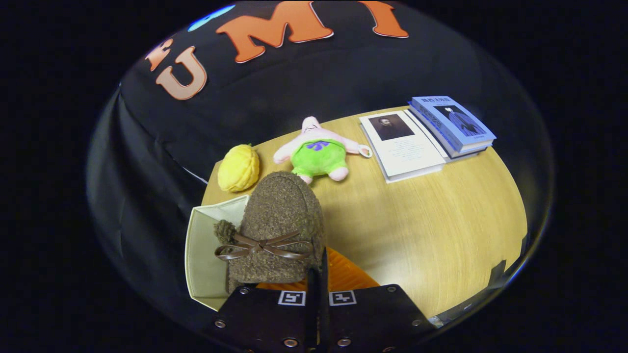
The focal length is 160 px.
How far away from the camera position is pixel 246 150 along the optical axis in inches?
19.10

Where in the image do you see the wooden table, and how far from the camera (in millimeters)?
(441, 230), 259 millimeters

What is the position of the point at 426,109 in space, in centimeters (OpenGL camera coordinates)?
(30.9, 24.4, -33.9)

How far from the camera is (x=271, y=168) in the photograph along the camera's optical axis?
0.534m

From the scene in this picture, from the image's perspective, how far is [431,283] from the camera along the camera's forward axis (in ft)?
0.677

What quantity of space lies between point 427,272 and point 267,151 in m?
0.670

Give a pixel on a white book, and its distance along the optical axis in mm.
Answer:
(405, 144), 375 mm

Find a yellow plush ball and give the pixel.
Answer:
[239,168]

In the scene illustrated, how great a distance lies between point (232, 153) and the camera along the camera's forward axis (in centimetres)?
47.1

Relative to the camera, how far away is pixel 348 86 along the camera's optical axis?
0.493 meters

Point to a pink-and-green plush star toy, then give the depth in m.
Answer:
(318,154), 0.360 m

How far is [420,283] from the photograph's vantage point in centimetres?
21.8

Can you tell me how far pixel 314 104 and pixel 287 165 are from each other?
0.309 metres

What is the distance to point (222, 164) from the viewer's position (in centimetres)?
45.9

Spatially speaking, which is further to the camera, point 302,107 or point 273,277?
point 302,107

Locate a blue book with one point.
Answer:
(454,125)

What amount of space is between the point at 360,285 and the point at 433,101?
57.0cm

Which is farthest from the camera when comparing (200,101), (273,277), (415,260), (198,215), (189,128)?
(189,128)

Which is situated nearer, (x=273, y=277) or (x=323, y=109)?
(x=273, y=277)

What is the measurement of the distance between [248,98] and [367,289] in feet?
2.355

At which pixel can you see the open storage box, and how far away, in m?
[203,250], 0.271 m

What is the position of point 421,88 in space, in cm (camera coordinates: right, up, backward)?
(43.1, 45.4, -45.3)

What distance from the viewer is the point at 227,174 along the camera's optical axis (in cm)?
43.6
